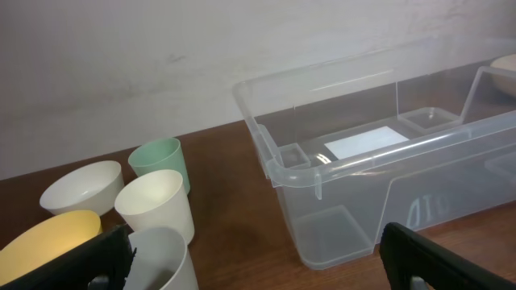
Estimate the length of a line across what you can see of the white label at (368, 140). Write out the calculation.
Actual size ~ 12.5 cm
Endpoints: (331, 152), (398, 132)
Apparent size = sqrt((398 - 331)**2 + (152 - 132)**2) = 70 px
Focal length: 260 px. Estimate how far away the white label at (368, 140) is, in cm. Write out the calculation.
Distance from the camera = focal length * actual size / apparent size = 260 * 12.5 / 70 = 46.4 cm
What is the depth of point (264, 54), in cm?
57.5
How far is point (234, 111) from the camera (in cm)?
61.5
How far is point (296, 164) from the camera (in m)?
0.424
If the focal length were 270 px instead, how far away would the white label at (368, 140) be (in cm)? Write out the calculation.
Distance from the camera = focal length * actual size / apparent size = 270 * 12.5 / 70 = 48.2 cm
